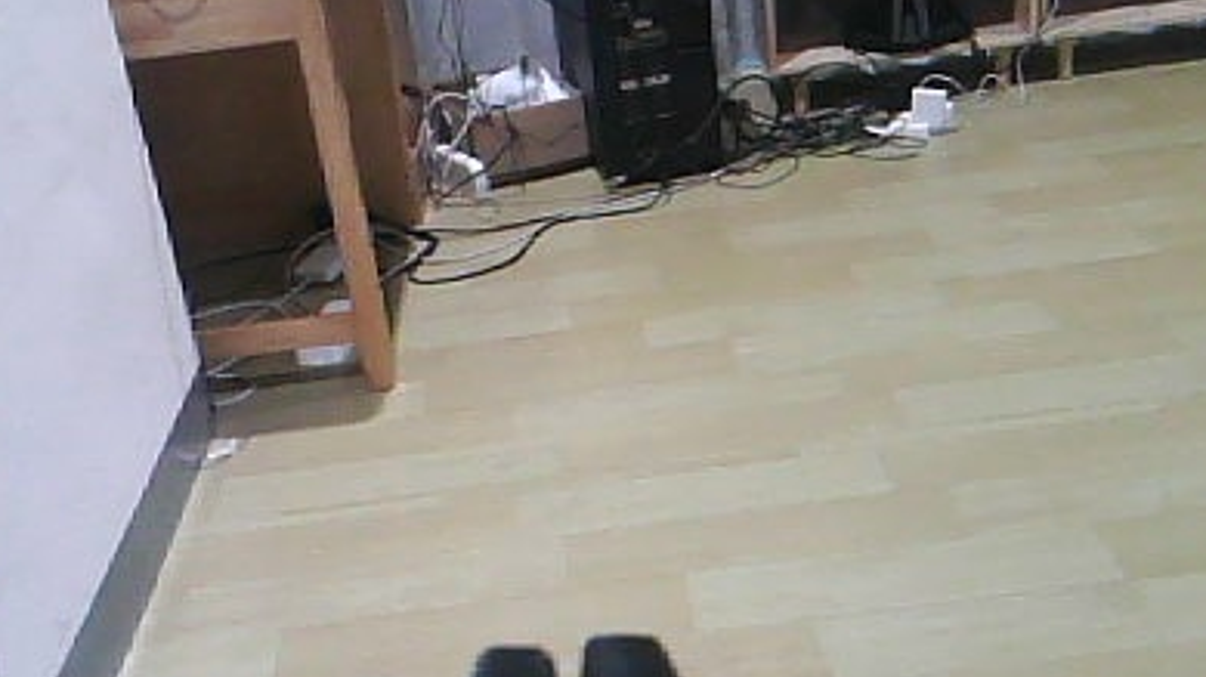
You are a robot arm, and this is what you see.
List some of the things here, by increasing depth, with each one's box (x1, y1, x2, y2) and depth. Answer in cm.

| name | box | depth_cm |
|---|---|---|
| white power strip | [291, 238, 343, 287] | 287.2 |
| white power strip | [869, 87, 959, 142] | 318.3 |
| white power strip | [430, 145, 492, 198] | 319.1 |

